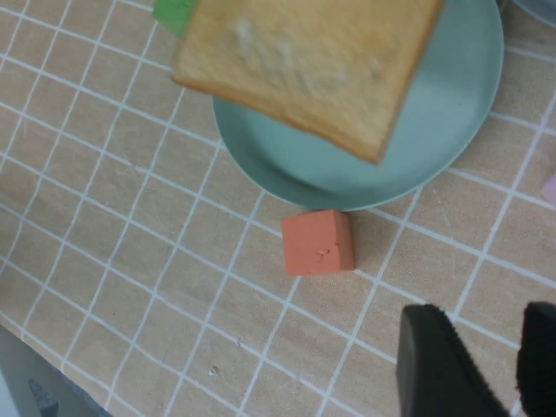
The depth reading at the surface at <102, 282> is 404 millimetres.
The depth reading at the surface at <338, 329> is 332 millimetres.
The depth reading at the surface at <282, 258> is 353 millimetres.
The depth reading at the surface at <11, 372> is 454 millimetres.
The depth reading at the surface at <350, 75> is 299 millimetres.
